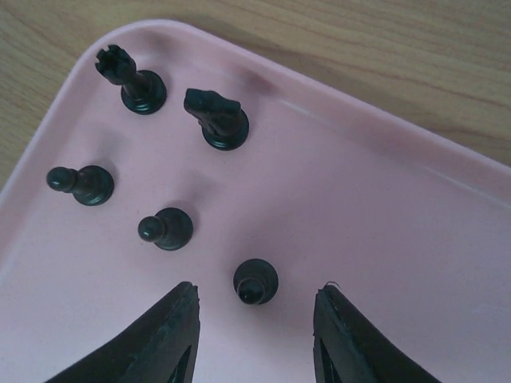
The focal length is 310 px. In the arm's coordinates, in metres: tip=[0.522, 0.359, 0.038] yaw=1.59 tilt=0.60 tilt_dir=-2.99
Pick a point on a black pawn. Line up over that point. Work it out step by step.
Black pawn: pixel (255, 283)
Spot straight below the gripper: (259, 301)
Offset right in the picture ≈ -0.001 m
Offset up in the picture ≈ 0.006 m
Picture right, in the arm's axes = (cos(yaw), sin(yaw)) = (cos(1.59), sin(1.59)) = (-0.019, 1.000)
Picture up, in the arm's axes = (-sin(yaw), cos(yaw)) = (-1.000, -0.019)
Move = offset right * picture right + offset up * picture up = -0.001 * (-0.019, 1.000) + 0.006 * (-1.000, -0.019) = (-0.006, -0.001) m
New position = tip + move = (0.522, 0.359) + (-0.006, -0.001) = (0.516, 0.358) m
Length of the move = sqrt((-0.006)^2 + (-0.001)^2) = 0.006 m
Lined up before moving (within 0.02 m)? 0.006 < 0.02, so yes
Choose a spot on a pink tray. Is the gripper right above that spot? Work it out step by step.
Pink tray: pixel (383, 239)
Spot straight below the gripper: (259, 301)
Offset right in the picture ≈ 0.042 m
Offset up in the picture ≈ 0.019 m
Picture right, in the arm's axes = (cos(yaw), sin(yaw)) = (cos(1.59), sin(1.59)) = (-0.019, 1.000)
Picture up, in the arm's axes = (-sin(yaw), cos(yaw)) = (-1.000, -0.019)
Move = offset right * picture right + offset up * picture up = 0.042 * (-0.019, 1.000) + 0.019 * (-1.000, -0.019) = (-0.020, 0.042) m
New position = tip + move = (0.522, 0.359) + (-0.020, 0.042) = (0.502, 0.401) m
Length of the move = sqrt((-0.020)^2 + 0.042^2) = 0.047 m
Lined up (within 0.02 m)? 0.047 >= 0.02, so no
